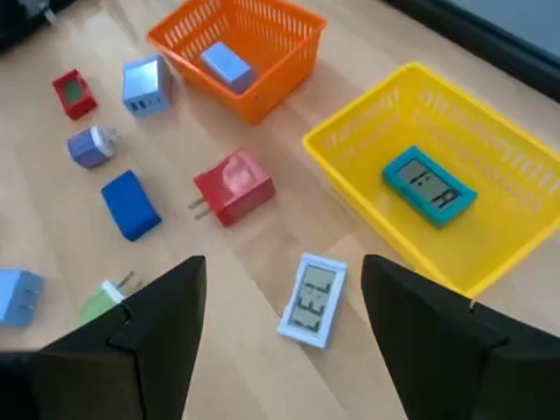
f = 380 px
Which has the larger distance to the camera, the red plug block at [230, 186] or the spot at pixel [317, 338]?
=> the red plug block at [230, 186]
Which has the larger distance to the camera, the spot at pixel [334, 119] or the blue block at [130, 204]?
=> the blue block at [130, 204]
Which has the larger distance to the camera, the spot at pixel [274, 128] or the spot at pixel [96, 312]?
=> the spot at pixel [274, 128]
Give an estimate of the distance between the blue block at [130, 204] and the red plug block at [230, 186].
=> 9.8 centimetres
